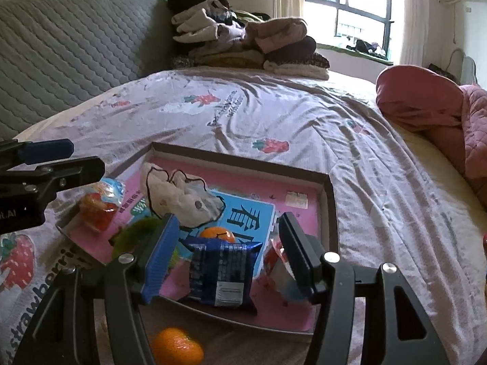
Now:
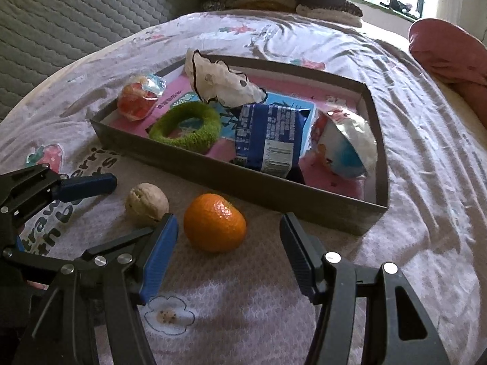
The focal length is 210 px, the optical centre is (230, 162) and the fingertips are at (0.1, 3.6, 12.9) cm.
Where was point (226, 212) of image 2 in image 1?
[185, 349]
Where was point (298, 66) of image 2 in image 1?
[259, 159]
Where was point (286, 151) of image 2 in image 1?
[237, 290]
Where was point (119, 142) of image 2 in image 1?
[85, 252]
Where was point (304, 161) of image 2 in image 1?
[257, 283]
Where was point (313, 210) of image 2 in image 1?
[263, 336]
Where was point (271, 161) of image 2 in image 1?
[223, 300]
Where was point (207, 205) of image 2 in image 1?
[169, 345]
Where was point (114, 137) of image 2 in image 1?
[79, 247]
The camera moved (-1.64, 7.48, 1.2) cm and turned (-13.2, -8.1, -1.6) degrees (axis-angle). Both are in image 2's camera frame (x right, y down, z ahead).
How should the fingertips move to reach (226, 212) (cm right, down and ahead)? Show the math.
Same point in image 1: (185, 349)
Lens distortion: too large to triangulate
Estimated depth ≈ 12.0 cm
Right of the camera = (x − centre x) × depth ÷ focal length = (226 − 230) × 12.0 ÷ 210 = -0.2 cm
Down from the camera = (y − centre y) × depth ÷ focal length = (212 − 162) × 12.0 ÷ 210 = 2.9 cm
From the fingertips = (right, down, depth) − fingertips = (-0.2, 2.9, 12.0) − (0.1, 3.6, 12.9) = (-0.3, -0.7, -0.9) cm
Is that point where the fingertips would close? yes
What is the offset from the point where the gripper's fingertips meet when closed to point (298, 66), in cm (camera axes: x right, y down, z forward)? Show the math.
Same point in image 1: (259, 159)
Lens distortion: too large to triangulate
Estimated depth ≈ 28.2 cm
Right of the camera ≈ 10.3 cm
Down from the camera ≈ -14.6 cm
From the fingertips = (right, down, depth) − fingertips = (10.3, -14.6, 28.2) − (0.1, 3.6, 12.9) = (10.2, -18.2, 15.3) cm
Is that point where the fingertips would close? no
